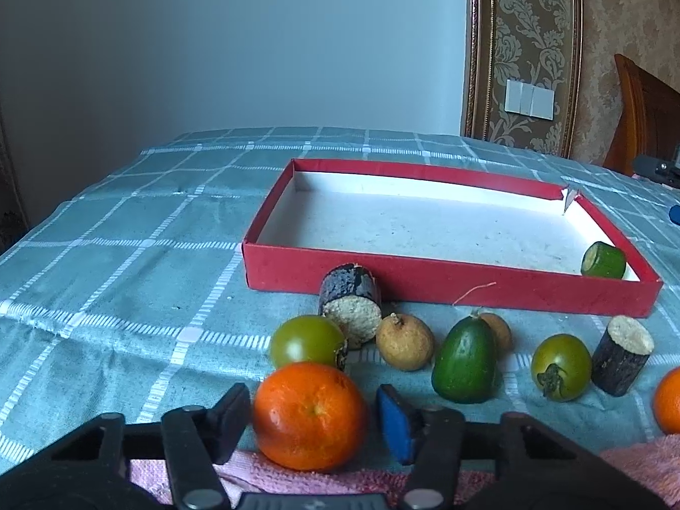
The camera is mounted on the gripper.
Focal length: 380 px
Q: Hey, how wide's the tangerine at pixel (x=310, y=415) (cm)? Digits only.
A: 4.1
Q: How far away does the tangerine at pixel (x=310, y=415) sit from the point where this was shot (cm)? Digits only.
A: 12.4
